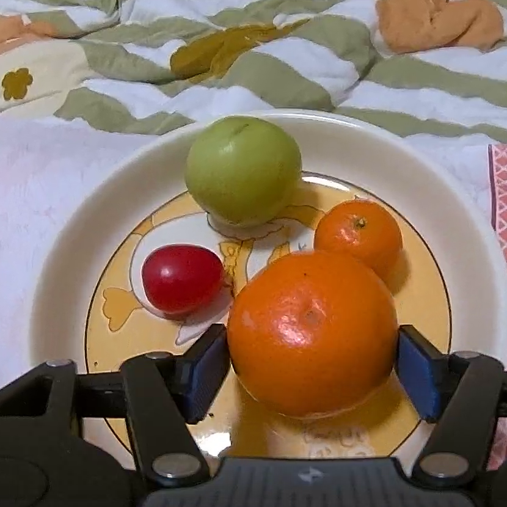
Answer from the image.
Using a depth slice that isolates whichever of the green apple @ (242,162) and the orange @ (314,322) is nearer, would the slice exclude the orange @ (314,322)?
no
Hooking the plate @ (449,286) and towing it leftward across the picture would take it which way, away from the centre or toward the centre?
toward the centre
